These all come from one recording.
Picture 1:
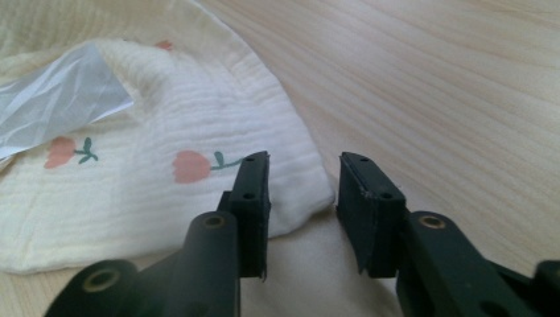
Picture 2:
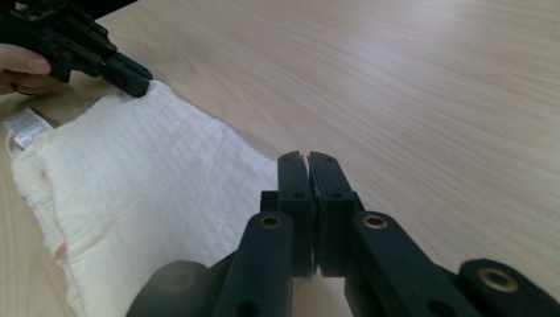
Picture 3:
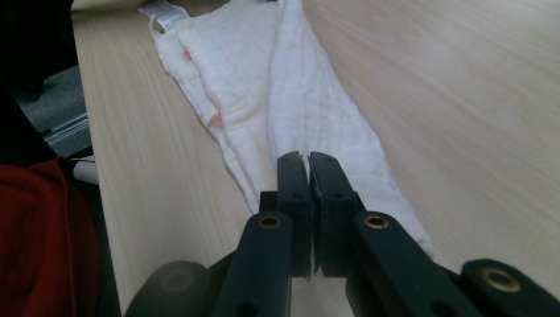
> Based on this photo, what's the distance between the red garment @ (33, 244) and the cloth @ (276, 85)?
0.211 metres
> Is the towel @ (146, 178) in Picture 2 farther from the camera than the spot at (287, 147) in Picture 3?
yes
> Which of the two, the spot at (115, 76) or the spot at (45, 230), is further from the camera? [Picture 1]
the spot at (115, 76)
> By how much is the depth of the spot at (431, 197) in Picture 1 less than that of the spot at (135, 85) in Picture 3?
0.135 metres
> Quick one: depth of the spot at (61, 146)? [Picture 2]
0.256 metres
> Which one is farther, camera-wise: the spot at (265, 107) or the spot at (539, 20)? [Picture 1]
the spot at (539, 20)
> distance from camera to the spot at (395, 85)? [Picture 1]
0.139 metres
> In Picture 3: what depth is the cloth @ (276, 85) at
0.187 metres
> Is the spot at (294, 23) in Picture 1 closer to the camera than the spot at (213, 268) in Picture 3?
no
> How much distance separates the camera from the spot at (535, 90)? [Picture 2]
0.211 metres
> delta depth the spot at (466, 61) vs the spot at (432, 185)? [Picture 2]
0.067 metres
